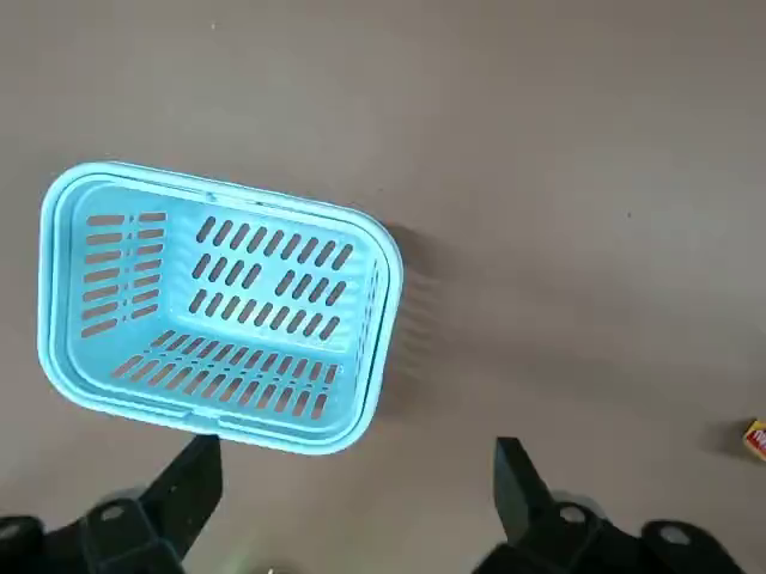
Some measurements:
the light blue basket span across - 32.2 cm
